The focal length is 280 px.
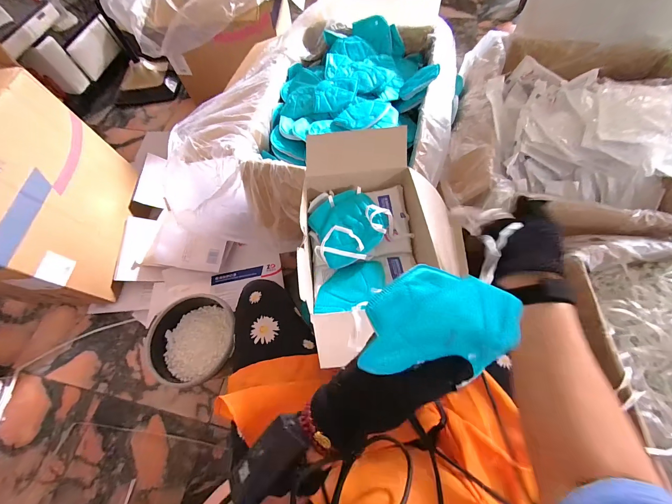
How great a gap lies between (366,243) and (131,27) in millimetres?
1223

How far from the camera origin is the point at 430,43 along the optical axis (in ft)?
2.587

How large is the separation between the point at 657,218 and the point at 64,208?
1471mm

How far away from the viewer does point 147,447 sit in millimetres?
879

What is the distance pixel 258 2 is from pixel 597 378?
4.515ft

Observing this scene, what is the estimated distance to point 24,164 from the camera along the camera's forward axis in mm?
805

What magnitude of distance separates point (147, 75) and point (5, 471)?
1719 mm

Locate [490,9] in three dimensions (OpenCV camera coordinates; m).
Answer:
(0.839, -1.315, 1.538)

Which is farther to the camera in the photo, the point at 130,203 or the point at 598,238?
the point at 130,203

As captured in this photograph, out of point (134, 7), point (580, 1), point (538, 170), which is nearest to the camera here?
point (538, 170)

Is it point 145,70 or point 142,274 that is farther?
point 145,70

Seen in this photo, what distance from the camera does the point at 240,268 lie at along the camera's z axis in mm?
1025

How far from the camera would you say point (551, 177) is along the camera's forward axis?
60.4 centimetres

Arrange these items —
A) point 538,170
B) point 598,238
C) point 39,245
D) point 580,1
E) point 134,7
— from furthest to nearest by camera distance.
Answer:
1. point 134,7
2. point 39,245
3. point 580,1
4. point 538,170
5. point 598,238

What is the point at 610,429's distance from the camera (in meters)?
0.243

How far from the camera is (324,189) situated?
1.776 ft

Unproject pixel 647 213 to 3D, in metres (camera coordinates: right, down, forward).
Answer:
(0.546, -0.068, 0.497)

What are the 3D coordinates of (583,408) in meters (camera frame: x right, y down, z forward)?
(0.217, 0.137, 0.249)

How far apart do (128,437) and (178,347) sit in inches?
14.63

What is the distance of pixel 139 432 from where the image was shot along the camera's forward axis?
89.2cm

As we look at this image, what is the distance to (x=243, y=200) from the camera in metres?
0.683

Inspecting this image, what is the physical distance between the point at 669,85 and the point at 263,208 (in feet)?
2.705

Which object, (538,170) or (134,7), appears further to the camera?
(134,7)
